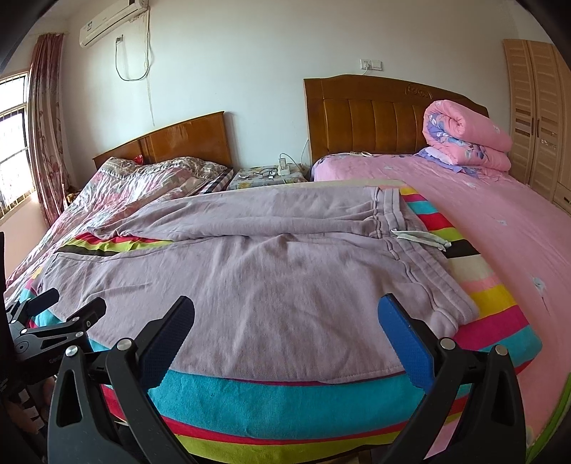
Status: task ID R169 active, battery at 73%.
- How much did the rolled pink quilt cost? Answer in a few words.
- Can't tell from the photo.
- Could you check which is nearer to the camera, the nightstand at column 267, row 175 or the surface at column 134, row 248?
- I'd say the surface at column 134, row 248.
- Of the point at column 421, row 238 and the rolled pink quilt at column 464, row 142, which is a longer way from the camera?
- The rolled pink quilt, by depth.
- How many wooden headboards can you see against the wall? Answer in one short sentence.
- I can see two wooden headboards.
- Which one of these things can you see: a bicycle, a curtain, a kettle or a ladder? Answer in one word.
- Curtain
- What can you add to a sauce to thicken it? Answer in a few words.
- A cornstarch and water slurry.
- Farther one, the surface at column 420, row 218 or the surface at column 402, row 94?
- Probably the surface at column 402, row 94.
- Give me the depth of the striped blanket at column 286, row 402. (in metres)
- Somewhere near 0.164 m.
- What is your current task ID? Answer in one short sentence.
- My current task ID is R169.
